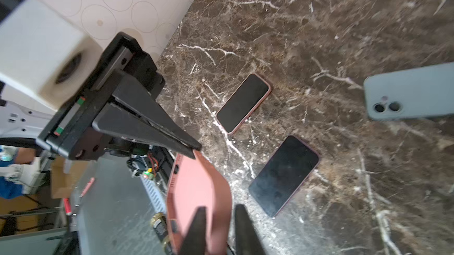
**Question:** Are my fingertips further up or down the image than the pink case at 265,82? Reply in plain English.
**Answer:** The fingertips are further down in the image.

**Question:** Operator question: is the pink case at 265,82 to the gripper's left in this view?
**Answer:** No.

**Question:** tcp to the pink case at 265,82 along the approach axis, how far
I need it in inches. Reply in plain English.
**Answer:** The approach depth from the fingertips to the pink case at 265,82 is about 13.4 in.

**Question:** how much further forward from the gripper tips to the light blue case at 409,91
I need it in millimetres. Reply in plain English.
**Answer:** The remaining forward travel before the fingers are even with the light blue case at 409,91 is 198 mm.

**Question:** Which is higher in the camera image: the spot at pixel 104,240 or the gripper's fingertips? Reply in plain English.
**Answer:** The gripper's fingertips are higher in the camera image.

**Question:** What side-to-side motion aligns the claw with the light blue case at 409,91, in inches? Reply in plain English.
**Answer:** The lateral move that lines the hand up with the light blue case at 409,91 is 11.8 in right.

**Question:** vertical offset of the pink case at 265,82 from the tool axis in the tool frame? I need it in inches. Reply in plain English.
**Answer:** The gripper's vertical error to the pink case at 265,82, expressed in its own frame, is 1.4 in down.

